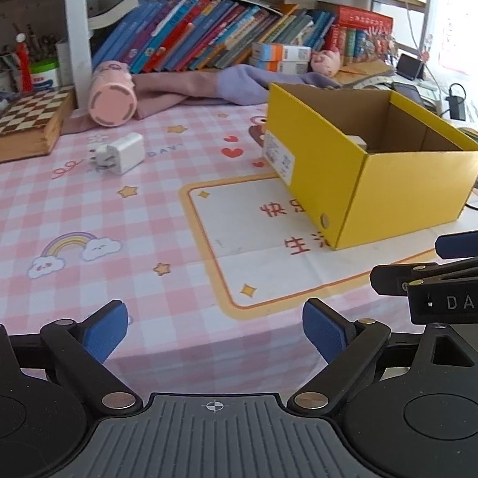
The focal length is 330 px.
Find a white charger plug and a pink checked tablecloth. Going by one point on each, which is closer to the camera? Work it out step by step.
White charger plug: at (123, 152), depth ≈ 42.3 cm
Pink checked tablecloth: at (83, 229), depth ≈ 35.3 cm
Depths: 35.3 < 42.3
Answer: pink checked tablecloth
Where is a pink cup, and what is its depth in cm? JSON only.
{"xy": [112, 95], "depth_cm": 52.3}
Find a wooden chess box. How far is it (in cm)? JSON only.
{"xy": [25, 128], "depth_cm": 46.3}
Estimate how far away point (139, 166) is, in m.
0.46
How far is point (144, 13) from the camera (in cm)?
64.0
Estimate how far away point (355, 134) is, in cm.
50.9
